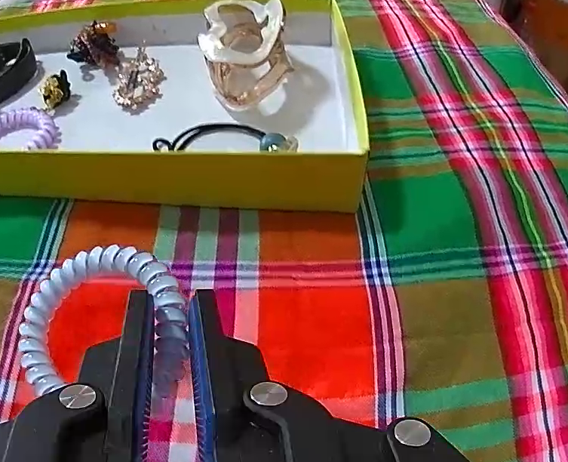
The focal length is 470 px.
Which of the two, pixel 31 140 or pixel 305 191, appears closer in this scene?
pixel 305 191

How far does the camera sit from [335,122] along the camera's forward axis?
236 millimetres

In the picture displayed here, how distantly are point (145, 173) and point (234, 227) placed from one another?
4.3cm

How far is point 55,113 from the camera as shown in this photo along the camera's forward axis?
23.5 centimetres

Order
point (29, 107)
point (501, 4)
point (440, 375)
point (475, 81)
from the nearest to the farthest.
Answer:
point (440, 375)
point (29, 107)
point (475, 81)
point (501, 4)

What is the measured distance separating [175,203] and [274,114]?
0.077 metres

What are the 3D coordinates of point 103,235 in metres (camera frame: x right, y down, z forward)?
(-0.076, 0.003, 0.186)

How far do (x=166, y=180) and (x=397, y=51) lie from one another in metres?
0.189

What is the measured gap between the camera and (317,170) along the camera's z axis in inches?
7.02

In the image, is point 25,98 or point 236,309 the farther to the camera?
point 25,98

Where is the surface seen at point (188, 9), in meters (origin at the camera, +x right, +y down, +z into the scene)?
(-0.057, -0.143, 0.271)

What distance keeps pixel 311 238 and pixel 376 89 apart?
0.117 m

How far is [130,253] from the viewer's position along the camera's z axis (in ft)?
0.430

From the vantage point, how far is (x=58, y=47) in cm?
28.2

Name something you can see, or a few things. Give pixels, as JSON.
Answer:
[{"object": "pale blue coil hair tie", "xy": [50, 308]}]

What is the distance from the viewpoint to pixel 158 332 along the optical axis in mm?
121

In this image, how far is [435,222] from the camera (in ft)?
0.643

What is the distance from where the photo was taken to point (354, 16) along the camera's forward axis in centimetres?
31.5
